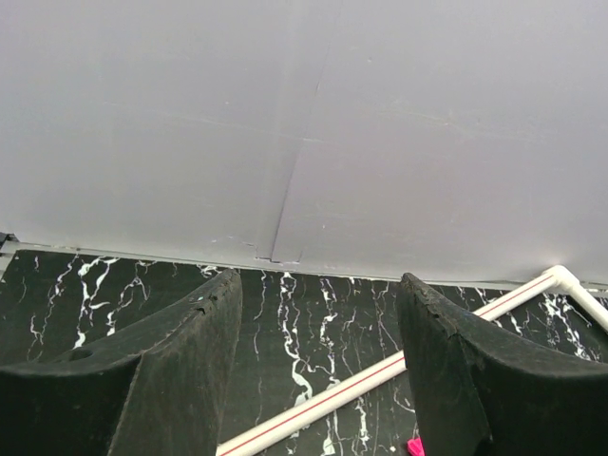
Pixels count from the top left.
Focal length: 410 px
Which would the camera see as farther away: the spot at pixel (585, 314) or the spot at pixel (86, 155)?
Answer:
the spot at pixel (585, 314)
Which would the camera see as farther away: the spot at pixel (441, 218) or the spot at pixel (425, 125)?
Answer:
the spot at pixel (441, 218)
Which would the camera see as farther away: the spot at pixel (317, 358) or the spot at pixel (251, 94)?
Answer:
the spot at pixel (317, 358)
